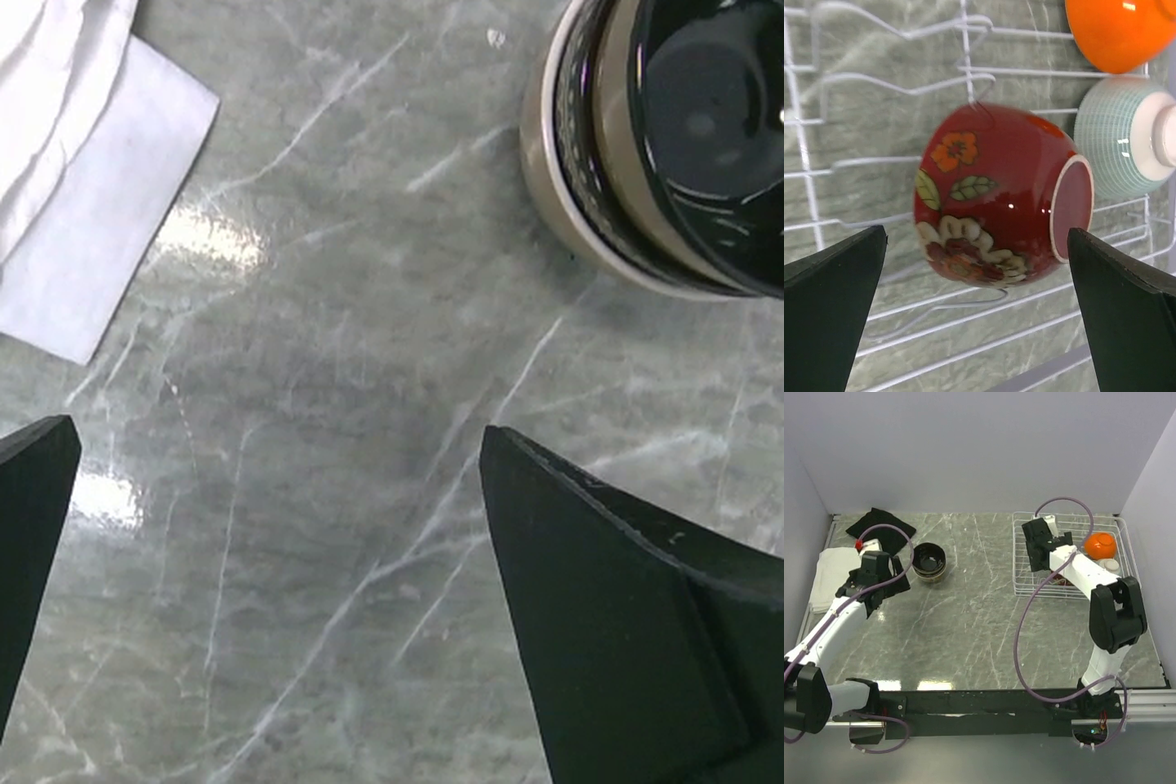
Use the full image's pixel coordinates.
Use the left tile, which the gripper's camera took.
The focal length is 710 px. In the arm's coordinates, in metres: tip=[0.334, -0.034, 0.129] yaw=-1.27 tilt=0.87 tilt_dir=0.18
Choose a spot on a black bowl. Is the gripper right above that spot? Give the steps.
Black bowl: at (716, 96)
Where the gripper would land: (247, 394)
Offset right in the picture ≈ 0.134 m
Offset up in the picture ≈ 0.095 m
Picture right, in the arm's axes = (cos(yaw), sin(yaw)) = (cos(-1.27), sin(-1.27)) = (0.296, -0.955)
Picture up, in the arm's axes = (-sin(yaw), cos(yaw)) = (0.955, 0.296)
Move = offset right × picture right + offset up × picture up = 0.134 × (0.296, -0.955) + 0.095 × (0.955, 0.296) = (0.130, -0.100) m
Goal = tip + move = (0.334, -0.034) + (0.130, -0.100) = (0.464, -0.134) m
Length of the move = √(0.130² + (-0.100)²) = 0.164 m
Lined up (within 0.02 m)? 0.164 ≥ 0.02, so no
